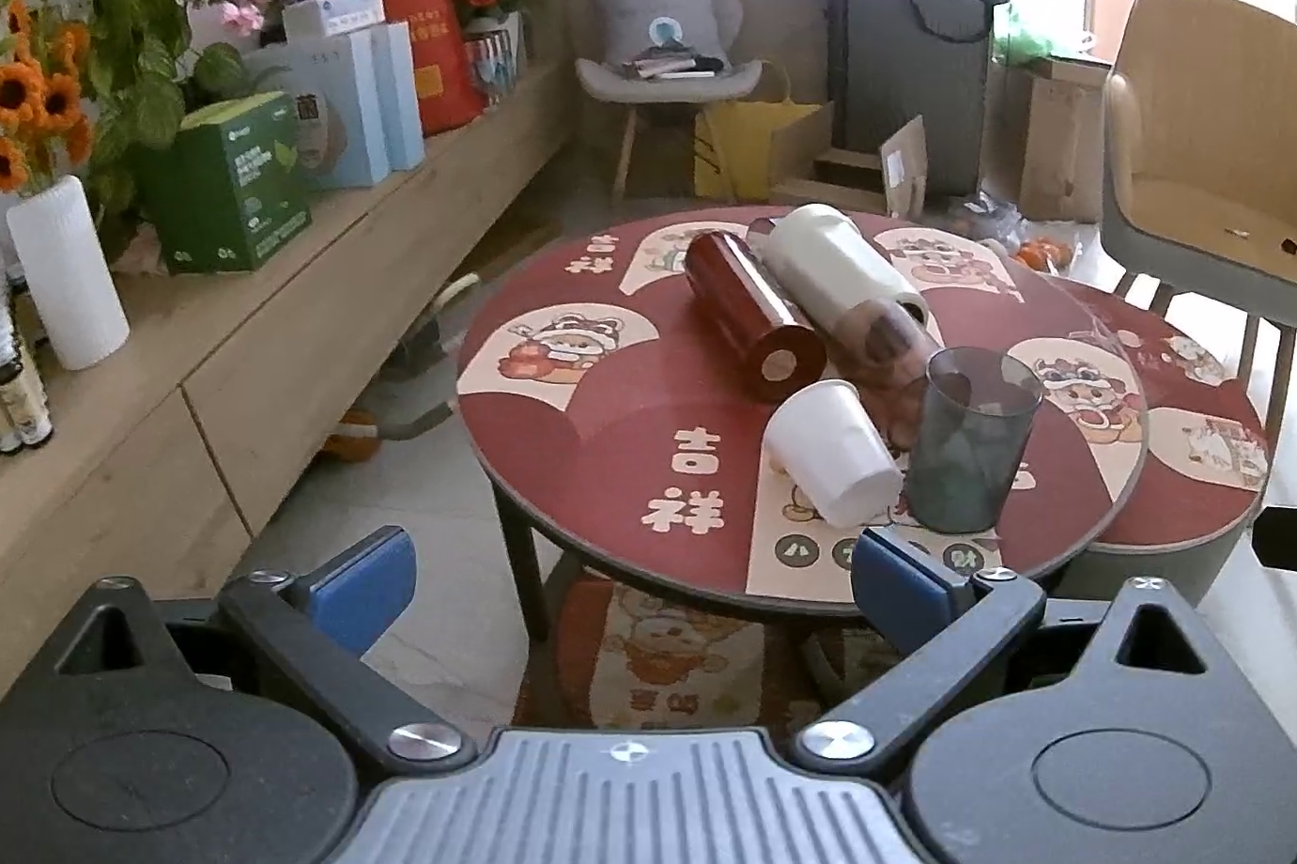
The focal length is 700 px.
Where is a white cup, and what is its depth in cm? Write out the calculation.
Location: (821, 437)
Edge pixels: (792, 480), (878, 433)
Span in the image = √((878 − 792)² + (480 − 433)²) = 98 px
True span ≈ 5.5 cm
Distance from the camera = focal length × true span ÷ span in the image = 700 × 5.5 ÷ 98 = 39.3 cm
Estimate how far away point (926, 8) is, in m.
1.581
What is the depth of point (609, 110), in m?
2.077
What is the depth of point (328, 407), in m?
0.882
